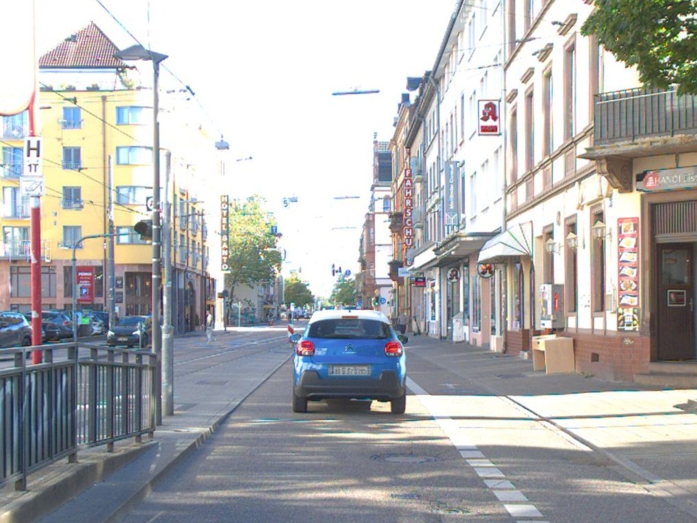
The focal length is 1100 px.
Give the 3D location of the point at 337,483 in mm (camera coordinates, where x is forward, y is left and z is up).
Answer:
(9999, 101, -1929)

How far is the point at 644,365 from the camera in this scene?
20906 millimetres

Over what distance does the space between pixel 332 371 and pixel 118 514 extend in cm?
754

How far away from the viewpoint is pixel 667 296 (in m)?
21.2

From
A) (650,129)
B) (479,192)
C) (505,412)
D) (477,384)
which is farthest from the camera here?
(479,192)

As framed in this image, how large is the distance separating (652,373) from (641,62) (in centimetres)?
625

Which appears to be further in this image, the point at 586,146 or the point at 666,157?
the point at 586,146

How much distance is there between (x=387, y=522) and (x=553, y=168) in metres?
20.8

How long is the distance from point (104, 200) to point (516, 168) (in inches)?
2018

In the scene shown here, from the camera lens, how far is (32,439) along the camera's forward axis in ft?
25.7

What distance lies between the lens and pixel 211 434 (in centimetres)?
1375

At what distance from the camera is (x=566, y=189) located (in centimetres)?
2618

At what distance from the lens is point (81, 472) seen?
8.62m

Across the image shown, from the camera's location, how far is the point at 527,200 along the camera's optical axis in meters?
31.8

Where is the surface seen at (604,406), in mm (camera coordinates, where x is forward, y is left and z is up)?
(17236, -4027, -2176)

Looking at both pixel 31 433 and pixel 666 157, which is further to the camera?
pixel 666 157

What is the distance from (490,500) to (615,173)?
41.4 ft

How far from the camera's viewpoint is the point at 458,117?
163 feet

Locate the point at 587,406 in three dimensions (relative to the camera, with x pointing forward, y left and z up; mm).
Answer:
(17451, -3802, -2197)

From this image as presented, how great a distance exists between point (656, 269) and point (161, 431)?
11.3m

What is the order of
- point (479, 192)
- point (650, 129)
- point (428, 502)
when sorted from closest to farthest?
point (428, 502)
point (650, 129)
point (479, 192)

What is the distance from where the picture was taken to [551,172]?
2811 cm

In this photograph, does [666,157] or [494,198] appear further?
[494,198]
